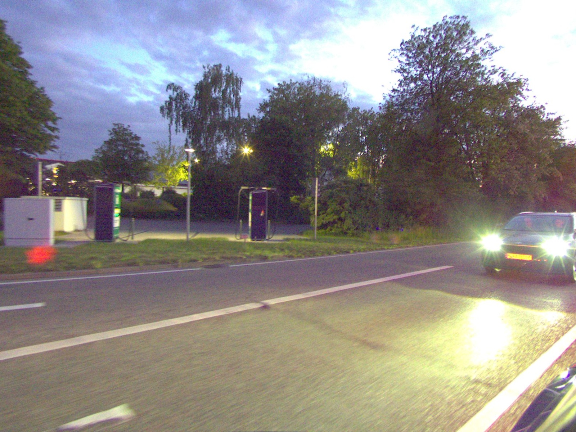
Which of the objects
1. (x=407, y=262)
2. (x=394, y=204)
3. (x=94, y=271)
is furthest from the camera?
(x=394, y=204)

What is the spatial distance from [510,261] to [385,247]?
6748 millimetres

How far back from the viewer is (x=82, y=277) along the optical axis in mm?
7592

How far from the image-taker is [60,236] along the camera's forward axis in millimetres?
15501

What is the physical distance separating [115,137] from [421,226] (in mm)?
35778

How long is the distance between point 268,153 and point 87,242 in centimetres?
2669

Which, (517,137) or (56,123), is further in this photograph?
(517,137)

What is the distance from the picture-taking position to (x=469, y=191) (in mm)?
28951

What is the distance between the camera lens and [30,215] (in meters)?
12.0

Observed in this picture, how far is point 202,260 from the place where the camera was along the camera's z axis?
992cm

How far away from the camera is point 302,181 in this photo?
41399 millimetres

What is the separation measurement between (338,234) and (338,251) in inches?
280

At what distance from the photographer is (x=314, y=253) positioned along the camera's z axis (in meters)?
12.6

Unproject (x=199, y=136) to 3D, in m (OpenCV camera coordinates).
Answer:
(-8.07, -6.95, 32.13)

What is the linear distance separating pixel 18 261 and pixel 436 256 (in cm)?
1266

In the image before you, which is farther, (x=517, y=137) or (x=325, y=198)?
(x=517, y=137)

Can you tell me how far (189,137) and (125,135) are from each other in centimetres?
1396

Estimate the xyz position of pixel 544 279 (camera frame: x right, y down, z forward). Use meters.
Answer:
(5.85, 1.40, 8.52)

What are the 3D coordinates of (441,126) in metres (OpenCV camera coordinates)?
(12.39, -7.01, 29.59)

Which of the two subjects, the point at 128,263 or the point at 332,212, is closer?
the point at 128,263

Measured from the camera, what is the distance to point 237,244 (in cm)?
1411

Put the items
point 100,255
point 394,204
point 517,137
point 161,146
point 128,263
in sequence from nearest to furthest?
point 128,263 < point 100,255 < point 394,204 < point 517,137 < point 161,146

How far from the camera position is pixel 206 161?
31.8 metres
